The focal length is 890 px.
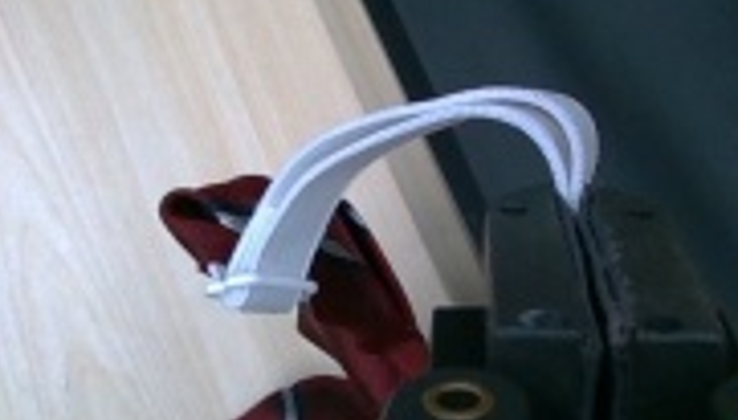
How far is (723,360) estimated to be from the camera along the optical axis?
7.5 cm

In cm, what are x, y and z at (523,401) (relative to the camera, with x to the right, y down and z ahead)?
(1.3, 1.6, 7.2)

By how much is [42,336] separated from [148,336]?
0.033 m

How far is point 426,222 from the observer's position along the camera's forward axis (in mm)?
290

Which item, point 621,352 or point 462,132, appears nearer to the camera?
point 621,352

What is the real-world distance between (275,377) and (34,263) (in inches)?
3.40

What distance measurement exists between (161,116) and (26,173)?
4.7 cm

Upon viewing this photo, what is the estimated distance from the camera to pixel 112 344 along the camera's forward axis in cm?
29.1

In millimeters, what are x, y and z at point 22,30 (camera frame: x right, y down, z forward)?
(-117, -61, 317)

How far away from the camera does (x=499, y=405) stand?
0.072 meters

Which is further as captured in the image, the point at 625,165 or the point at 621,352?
the point at 625,165

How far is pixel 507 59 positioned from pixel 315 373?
0.399 ft

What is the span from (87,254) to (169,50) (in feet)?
0.241

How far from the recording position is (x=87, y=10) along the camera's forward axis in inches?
12.47

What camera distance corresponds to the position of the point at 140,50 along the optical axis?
12.27 inches

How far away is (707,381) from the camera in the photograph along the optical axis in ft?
0.246

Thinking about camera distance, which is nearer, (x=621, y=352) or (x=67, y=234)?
(x=621, y=352)

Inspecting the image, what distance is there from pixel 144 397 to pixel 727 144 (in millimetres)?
205

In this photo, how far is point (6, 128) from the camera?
0.310 m

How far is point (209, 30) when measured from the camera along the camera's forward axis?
31.1cm

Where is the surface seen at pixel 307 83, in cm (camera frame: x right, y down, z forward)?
(-2.0, -4.3, 30.4)
